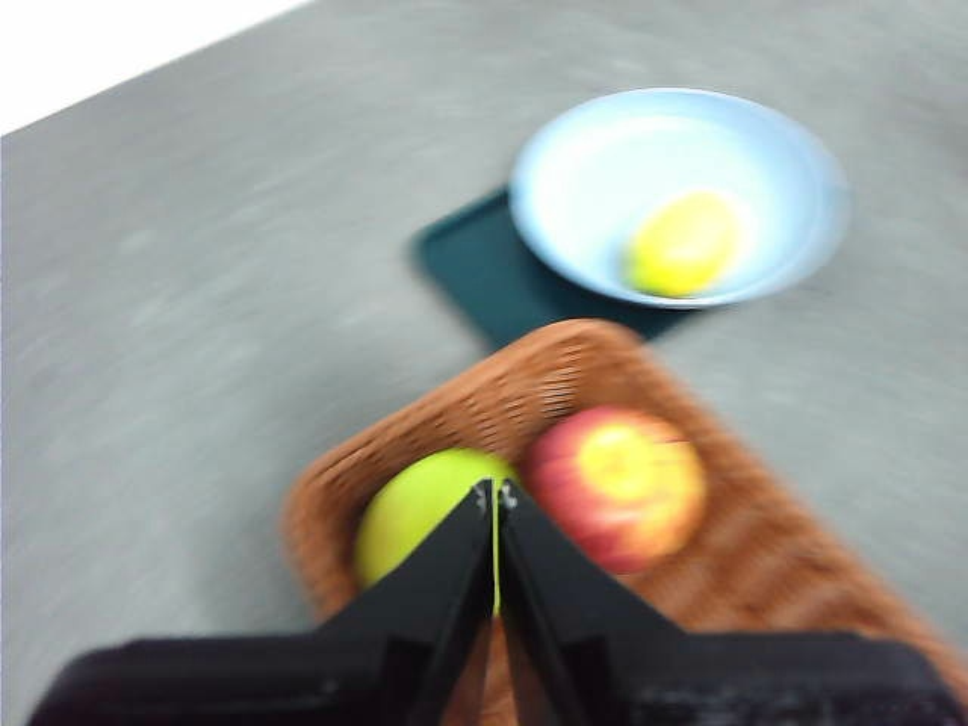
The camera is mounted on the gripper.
Width of the lemon at x=687, y=242 please.
~7.7 centimetres.
the depth at the basket weave at x=761, y=567?
~31.5 centimetres.
how far the basket weave at x=761, y=567 from the black tray at x=475, y=256
~27.2 centimetres.
Distance from camera: which is greater, the green apple at x=421, y=495 or the lemon at x=687, y=242?
The lemon.
